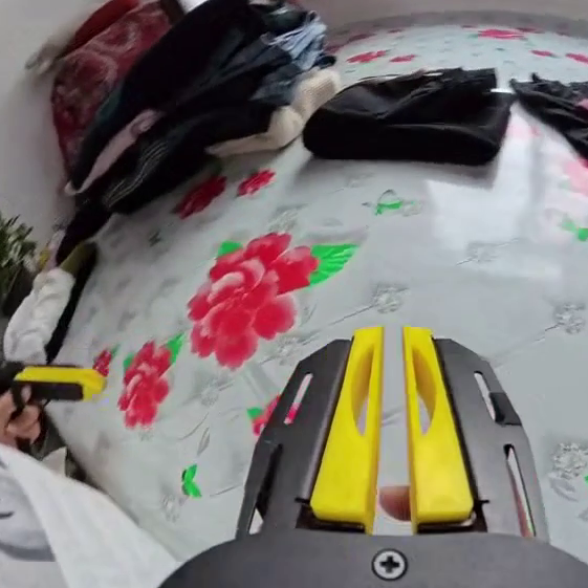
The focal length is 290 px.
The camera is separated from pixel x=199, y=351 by 37.8 cm.
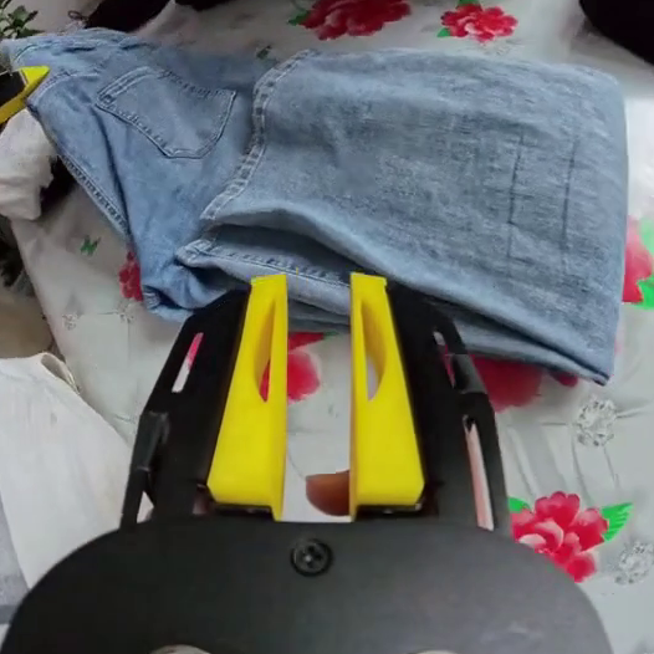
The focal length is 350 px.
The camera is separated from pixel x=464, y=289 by 19.3 cm.
